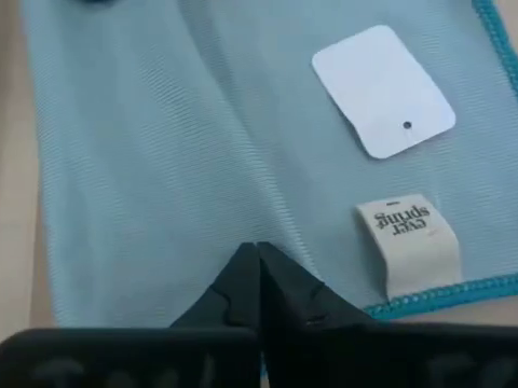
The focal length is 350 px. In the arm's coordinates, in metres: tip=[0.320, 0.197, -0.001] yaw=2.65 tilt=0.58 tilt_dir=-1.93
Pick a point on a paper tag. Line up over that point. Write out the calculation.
Paper tag: at (384, 91)
Where the gripper would land: (250, 257)
Gap right in the picture: about 0.051 m
Gap up in the picture: about 0.063 m
Picture right, in the arm's axes = (cos(yaw), sin(yaw)) = (cos(2.65), sin(2.65)) = (-0.882, 0.472)
Picture up, in the arm's axes = (-sin(yaw), cos(yaw)) = (-0.472, -0.882)
Move = gap right * picture right + gap up * picture up = 0.051 * (-0.882, 0.472) + 0.063 * (-0.472, -0.882) = (-0.075, -0.031) m
Target = tip + move = (0.320, 0.197) + (-0.075, -0.031) = (0.245, 0.166) m
Distance to move = sqrt((-0.075)^2 + (-0.031)^2) = 0.081 m
Already lined up (within 0.02 m)? 0.081 >= 0.02, so no
